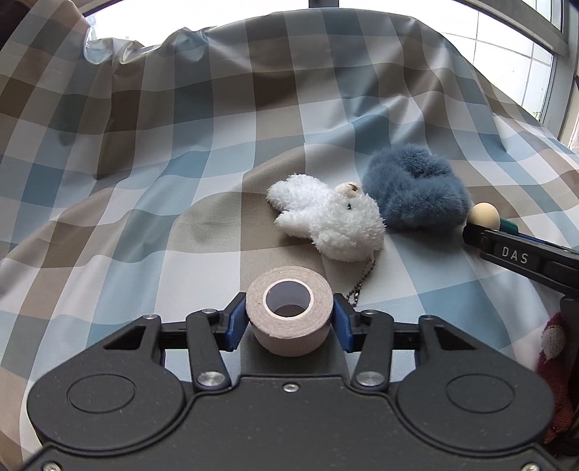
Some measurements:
is the beige tape roll over 0.022 m wide
Answer:
Yes.
Which is the more distant of the blue scrunchie and the beige tape roll?
Answer:
The blue scrunchie.
Find the distance between the white plush located at (x=344, y=228) and the camera. Report lengths in meters. Round it.
Answer:
0.17 m.
